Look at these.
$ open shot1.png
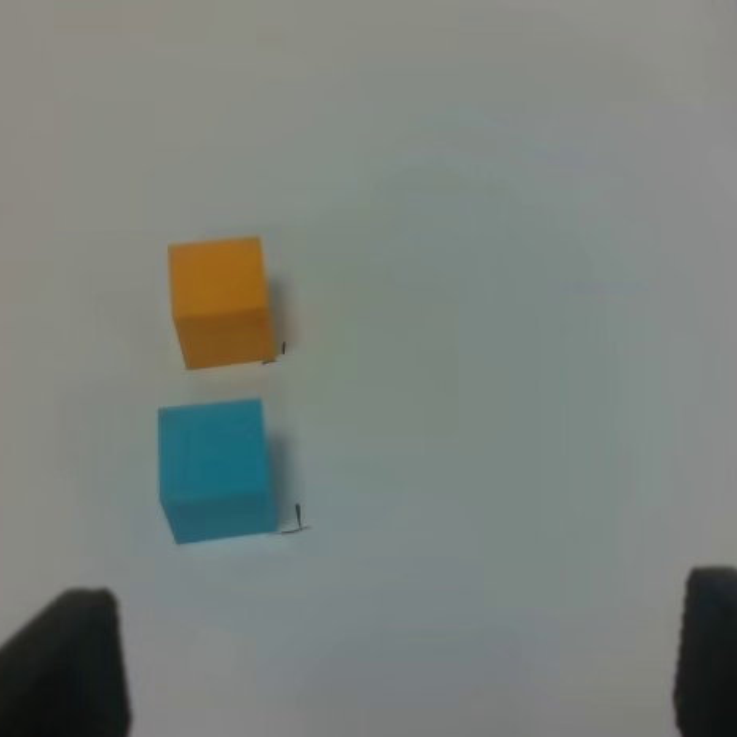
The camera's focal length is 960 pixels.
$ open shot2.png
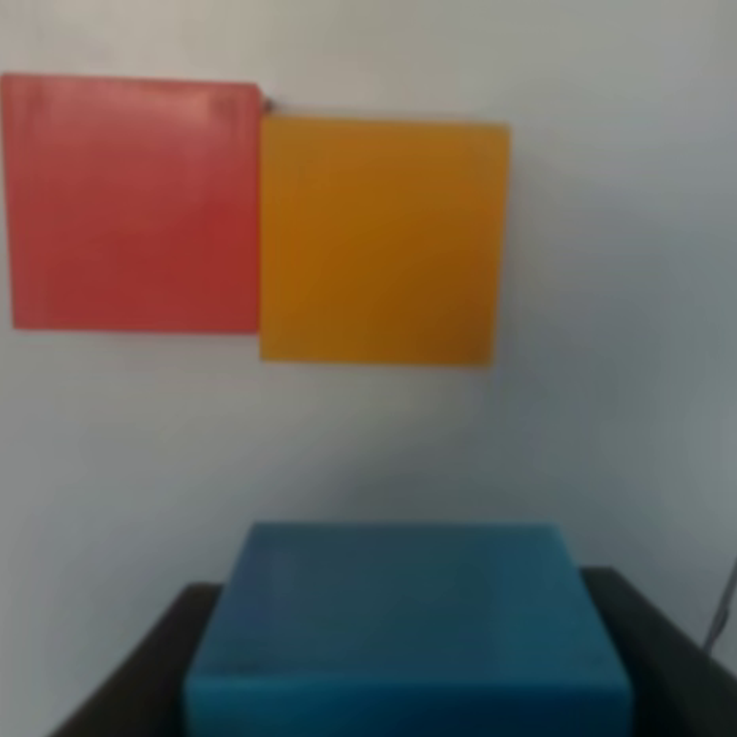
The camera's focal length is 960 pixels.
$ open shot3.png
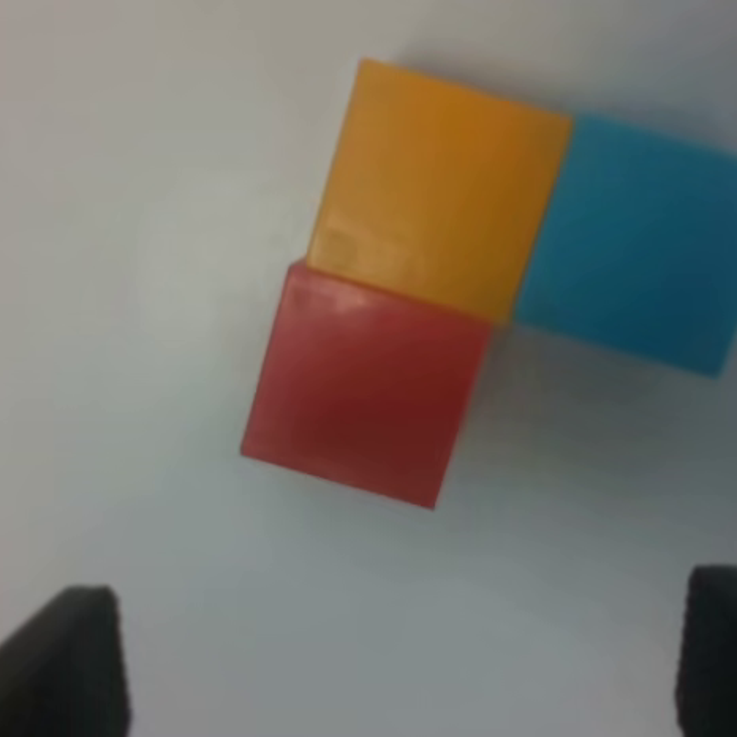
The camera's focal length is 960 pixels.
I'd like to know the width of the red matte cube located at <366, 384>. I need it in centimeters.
4.0 cm.
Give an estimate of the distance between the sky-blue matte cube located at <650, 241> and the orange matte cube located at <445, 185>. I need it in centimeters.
3.9 cm.
